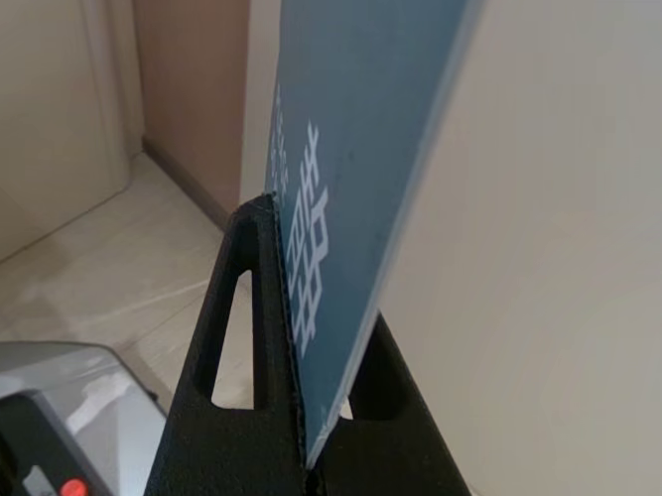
Q: Pick the farther one: the spot at <188, 233> or the spot at <571, 13>.
A. the spot at <188, 233>
B. the spot at <571, 13>
A: A. the spot at <188, 233>
Q: So how far away from us is the spot at <55, 291> in this picture?
A. 1641 millimeters
B. 1005 millimeters
A: B. 1005 millimeters
Q: How far does the camera sit from the spot at <135, 269>?
A. 515 millimeters
B. 1051 millimeters
A: B. 1051 millimeters
